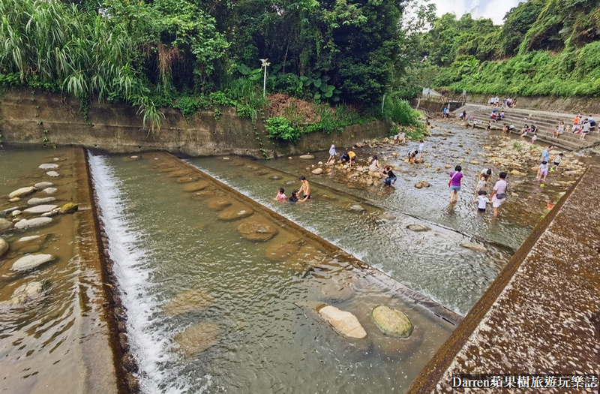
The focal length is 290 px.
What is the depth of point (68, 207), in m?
5.887
